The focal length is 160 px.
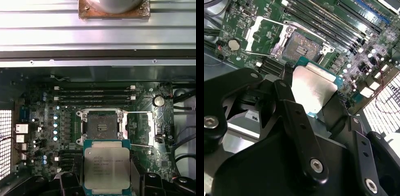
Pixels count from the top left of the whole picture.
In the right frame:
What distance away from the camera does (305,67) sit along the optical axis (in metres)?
0.14

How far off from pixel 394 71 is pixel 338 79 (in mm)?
205

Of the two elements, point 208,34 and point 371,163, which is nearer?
point 371,163

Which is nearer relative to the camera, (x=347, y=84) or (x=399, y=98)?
(x=399, y=98)

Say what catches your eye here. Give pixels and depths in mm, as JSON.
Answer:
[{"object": "cpu cover", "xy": [261, 34], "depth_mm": 285}]

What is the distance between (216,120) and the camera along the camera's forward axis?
6.2 cm

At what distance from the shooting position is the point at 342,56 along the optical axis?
301 mm

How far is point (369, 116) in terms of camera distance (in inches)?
12.12

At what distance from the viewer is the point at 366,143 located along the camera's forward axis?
9.2 cm

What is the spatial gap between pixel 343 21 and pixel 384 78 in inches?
5.26

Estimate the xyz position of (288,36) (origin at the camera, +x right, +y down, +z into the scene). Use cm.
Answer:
(-2.4, -10.7, 28.1)

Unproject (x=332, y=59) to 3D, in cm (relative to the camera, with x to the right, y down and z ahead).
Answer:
(5.7, -7.3, 31.1)

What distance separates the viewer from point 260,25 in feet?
0.91

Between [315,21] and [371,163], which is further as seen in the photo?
[315,21]

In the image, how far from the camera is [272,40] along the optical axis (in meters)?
0.29

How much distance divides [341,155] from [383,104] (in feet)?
0.78

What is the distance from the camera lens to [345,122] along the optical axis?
0.396 ft

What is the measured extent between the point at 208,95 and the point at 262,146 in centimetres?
3.3
